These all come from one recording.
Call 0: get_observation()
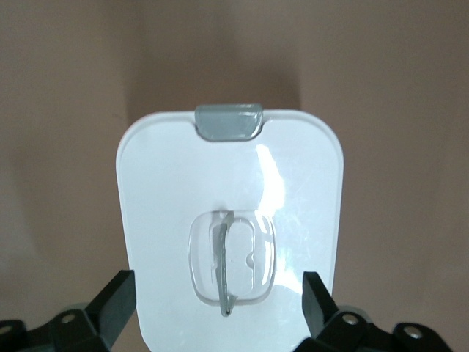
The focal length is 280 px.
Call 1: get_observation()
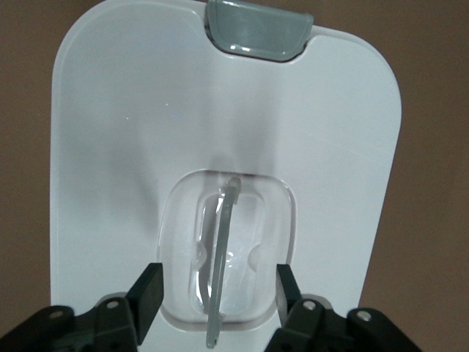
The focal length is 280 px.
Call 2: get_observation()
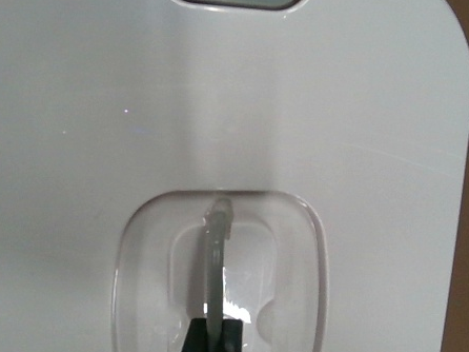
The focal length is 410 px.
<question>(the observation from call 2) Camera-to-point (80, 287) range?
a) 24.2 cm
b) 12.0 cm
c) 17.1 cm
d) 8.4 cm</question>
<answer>c)</answer>
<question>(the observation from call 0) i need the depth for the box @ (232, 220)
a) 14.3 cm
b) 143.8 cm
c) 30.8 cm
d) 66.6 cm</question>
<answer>c)</answer>
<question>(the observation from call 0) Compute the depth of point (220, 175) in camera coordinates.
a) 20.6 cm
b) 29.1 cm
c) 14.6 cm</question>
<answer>b)</answer>
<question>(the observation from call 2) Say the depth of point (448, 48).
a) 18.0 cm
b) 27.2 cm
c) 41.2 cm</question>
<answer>a)</answer>
